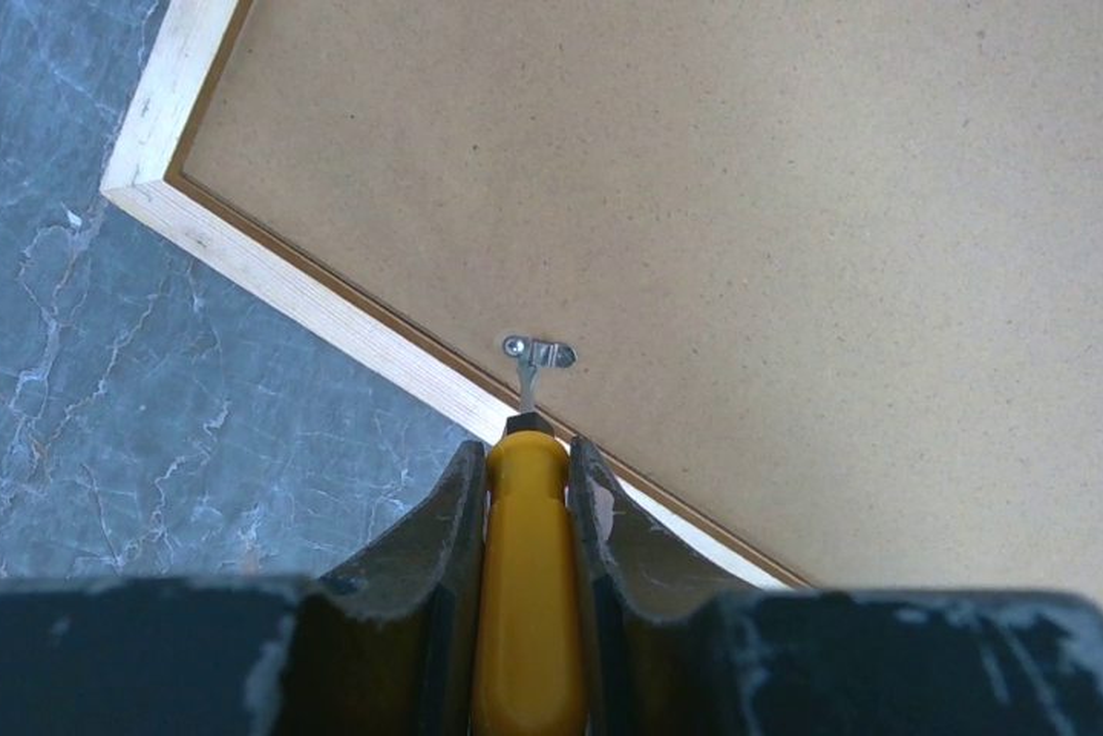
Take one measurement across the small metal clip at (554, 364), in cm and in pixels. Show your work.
Physical span: about 1.8 cm
Opposite edges: (519, 374), (575, 359)
Span in the image = sqrt((575 - 519)^2 + (374 - 359)^2) = 58 px
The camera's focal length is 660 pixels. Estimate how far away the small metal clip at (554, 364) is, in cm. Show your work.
Distance from the camera = focal length * physical span / span in the image = 660 * 1.8 / 58 = 20.5 cm
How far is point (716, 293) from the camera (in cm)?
19.6
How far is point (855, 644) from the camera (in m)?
0.03
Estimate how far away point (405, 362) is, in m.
0.20
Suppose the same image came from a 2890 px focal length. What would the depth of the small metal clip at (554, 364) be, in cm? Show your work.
Distance from the camera = focal length * physical span / span in the image = 2890 * 1.8 / 58 = 89.7 cm
